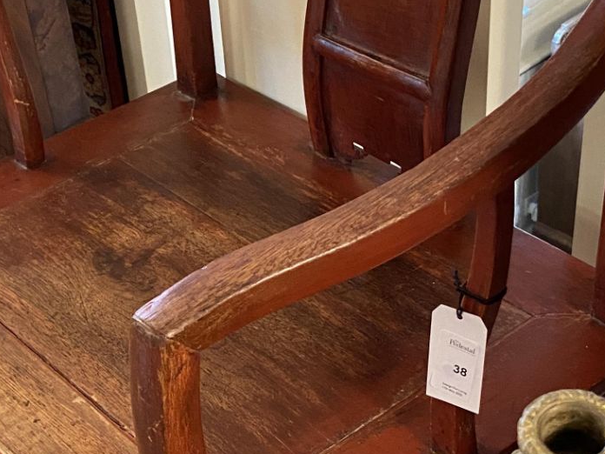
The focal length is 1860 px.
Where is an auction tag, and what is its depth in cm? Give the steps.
Pixel: (456, 358)
Endpoints: (455, 308), (458, 405)
Apparent size = sqrt((458 - 455)^2 + (405 - 308)^2) = 97 px
Real size ≈ 6.5 cm
Depth = focal length * real size / apparent size = 1860 * 6.5 / 97 = 124.6 cm
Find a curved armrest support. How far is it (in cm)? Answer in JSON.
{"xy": [342, 260], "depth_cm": 117.2}
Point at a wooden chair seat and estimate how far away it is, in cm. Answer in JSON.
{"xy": [309, 358], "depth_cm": 144.7}
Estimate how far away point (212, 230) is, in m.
1.585
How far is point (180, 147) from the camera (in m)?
1.702
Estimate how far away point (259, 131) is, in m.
1.707
